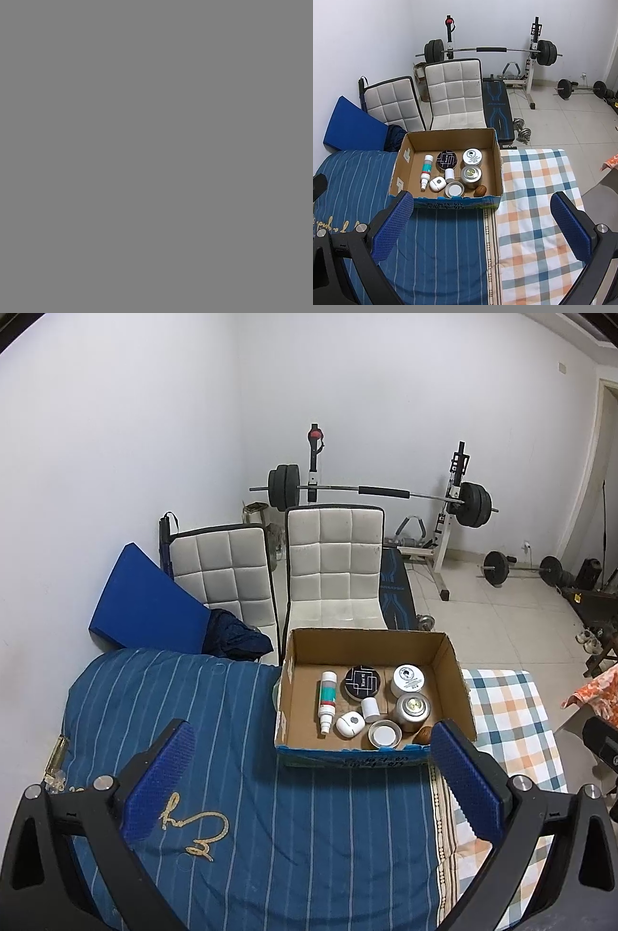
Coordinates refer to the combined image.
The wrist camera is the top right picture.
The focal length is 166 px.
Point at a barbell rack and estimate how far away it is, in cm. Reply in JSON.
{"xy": [490, 49], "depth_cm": 163.3}
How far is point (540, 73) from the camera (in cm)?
219.7
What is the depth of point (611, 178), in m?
0.792
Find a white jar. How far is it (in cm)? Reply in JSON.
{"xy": [472, 156], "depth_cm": 58.6}
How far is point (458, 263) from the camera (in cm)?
39.4
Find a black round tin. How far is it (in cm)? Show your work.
Position in the image: (446, 160)
Edges: (436, 163), (456, 157)
Apparent size = sqrt((456 - 436)^2 + (163 - 157)^2) = 21 px
Real size: about 7.8 cm
Depth = focal length * real size / apparent size = 166 * 7.8 / 21 = 61.7 cm
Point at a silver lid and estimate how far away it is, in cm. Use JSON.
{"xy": [454, 189], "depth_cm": 53.0}
